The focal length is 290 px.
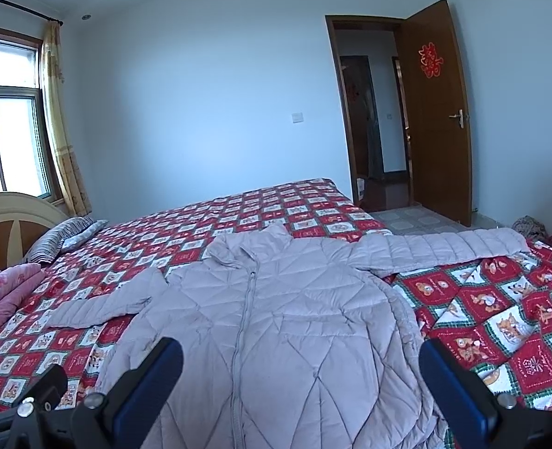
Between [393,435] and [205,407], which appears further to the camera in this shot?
[205,407]

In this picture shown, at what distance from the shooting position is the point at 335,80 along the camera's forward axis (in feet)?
7.582

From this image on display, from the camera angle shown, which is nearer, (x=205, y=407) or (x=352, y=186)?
(x=205, y=407)

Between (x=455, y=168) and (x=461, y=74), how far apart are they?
0.848m

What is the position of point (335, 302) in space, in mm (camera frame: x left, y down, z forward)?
(-88, 114, 402)

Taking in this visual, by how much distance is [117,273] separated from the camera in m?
0.804

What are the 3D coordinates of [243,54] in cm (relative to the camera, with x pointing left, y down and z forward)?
(31.3, -151.8, 219.8)

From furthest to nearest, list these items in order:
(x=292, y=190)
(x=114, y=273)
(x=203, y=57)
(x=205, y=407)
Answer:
(x=203, y=57), (x=292, y=190), (x=114, y=273), (x=205, y=407)

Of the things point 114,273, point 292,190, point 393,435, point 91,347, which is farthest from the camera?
point 292,190

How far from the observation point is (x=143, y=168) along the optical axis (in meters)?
2.375

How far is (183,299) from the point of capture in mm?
502

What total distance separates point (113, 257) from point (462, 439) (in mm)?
1168

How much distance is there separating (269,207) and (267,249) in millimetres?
542

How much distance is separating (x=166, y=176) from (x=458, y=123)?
2552 millimetres

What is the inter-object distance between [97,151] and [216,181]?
124.2 cm

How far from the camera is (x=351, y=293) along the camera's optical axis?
41.4 centimetres

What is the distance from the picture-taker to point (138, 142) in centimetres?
231.0

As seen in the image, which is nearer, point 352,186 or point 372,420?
point 372,420

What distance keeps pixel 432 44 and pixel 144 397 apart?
9.283 ft

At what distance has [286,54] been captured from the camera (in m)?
2.225

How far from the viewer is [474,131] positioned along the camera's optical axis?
1.831 m

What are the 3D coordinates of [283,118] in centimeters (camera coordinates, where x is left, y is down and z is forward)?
(-5.2, -93.6, 238.7)

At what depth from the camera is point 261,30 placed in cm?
214.2
